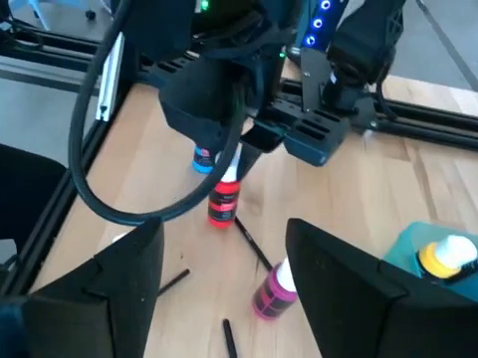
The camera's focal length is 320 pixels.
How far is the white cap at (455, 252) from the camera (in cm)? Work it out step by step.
Real size: about 2.8 cm
Edge pixels: (447, 236), (462, 264)
Size in the image = sqrt((462 - 447)^2 + (264 - 236)^2) = 32 px
Depth = focal length * real size / size in the image = 320 * 2.8 / 32 = 28.0 cm
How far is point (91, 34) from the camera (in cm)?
209.6
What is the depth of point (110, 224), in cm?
38.9
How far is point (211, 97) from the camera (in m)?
0.223
